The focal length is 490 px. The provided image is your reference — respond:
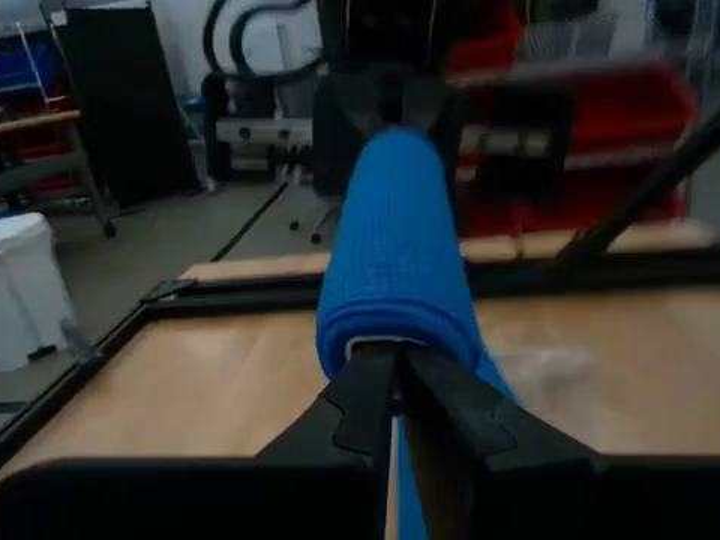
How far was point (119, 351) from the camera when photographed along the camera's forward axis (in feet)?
1.811

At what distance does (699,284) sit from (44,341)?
2.462 m

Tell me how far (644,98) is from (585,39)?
0.325 metres

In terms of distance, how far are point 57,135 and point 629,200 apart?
4.012 meters

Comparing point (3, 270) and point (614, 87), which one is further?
point (3, 270)

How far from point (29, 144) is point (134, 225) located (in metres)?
0.909

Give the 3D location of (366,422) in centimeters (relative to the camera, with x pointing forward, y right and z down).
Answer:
(6.6, 0.1, 2.1)

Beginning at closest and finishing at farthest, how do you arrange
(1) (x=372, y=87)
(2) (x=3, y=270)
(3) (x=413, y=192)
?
1. (3) (x=413, y=192)
2. (1) (x=372, y=87)
3. (2) (x=3, y=270)

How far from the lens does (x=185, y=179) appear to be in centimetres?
457.7

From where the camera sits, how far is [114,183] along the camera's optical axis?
413.9 cm

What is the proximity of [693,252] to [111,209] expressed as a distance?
14.672ft

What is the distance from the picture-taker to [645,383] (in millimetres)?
389

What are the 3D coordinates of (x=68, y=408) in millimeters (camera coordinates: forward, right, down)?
(464, -285, 135)

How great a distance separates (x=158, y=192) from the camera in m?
4.430

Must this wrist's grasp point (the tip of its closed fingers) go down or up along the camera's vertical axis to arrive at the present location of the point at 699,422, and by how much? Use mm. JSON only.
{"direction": "down", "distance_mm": 89}

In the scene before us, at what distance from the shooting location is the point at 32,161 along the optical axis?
3333mm

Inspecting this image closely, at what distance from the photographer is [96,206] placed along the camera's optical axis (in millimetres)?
3638

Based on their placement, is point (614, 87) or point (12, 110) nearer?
point (614, 87)

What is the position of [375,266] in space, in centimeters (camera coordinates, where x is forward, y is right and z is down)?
(11.2, 0.4, -0.1)

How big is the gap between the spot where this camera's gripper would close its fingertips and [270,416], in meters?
0.335

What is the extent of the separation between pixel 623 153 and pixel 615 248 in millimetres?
1345

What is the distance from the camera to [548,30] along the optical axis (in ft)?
5.978

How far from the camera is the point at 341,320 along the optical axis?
0.103 m

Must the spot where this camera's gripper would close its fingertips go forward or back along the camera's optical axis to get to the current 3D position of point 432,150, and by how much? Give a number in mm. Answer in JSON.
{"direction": "forward", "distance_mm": 74}

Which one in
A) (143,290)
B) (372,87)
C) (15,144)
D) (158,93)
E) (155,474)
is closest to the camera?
(155,474)

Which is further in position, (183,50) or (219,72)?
(183,50)

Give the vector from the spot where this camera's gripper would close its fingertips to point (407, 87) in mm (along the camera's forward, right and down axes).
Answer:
(120, 14, -106)
